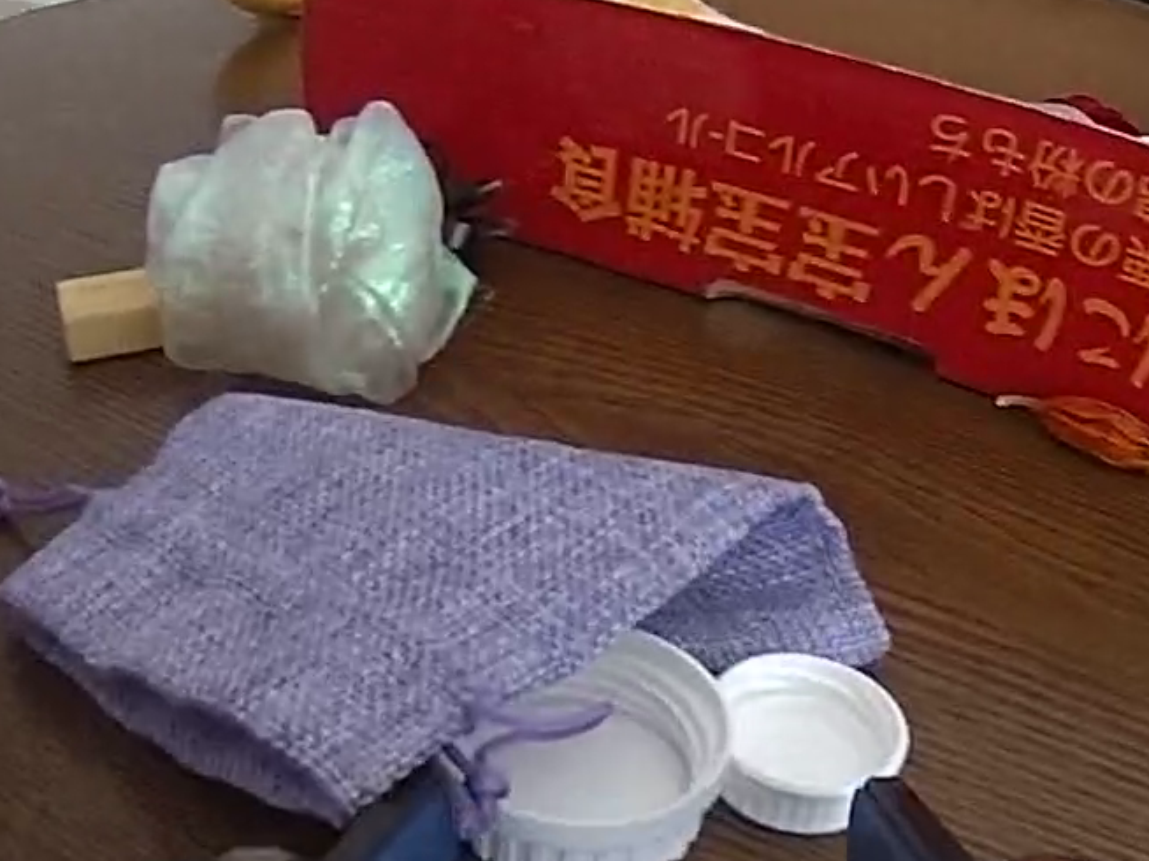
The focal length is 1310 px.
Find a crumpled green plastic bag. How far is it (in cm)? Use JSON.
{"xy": [301, 250], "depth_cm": 23.9}
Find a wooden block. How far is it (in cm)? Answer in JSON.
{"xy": [108, 311], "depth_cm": 26.6}
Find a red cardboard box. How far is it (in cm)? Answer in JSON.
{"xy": [916, 215], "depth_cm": 28.6}
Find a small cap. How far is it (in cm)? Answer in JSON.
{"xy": [814, 737], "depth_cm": 18.8}
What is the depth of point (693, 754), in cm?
17.0
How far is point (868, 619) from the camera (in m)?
0.210
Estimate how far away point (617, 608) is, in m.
0.174
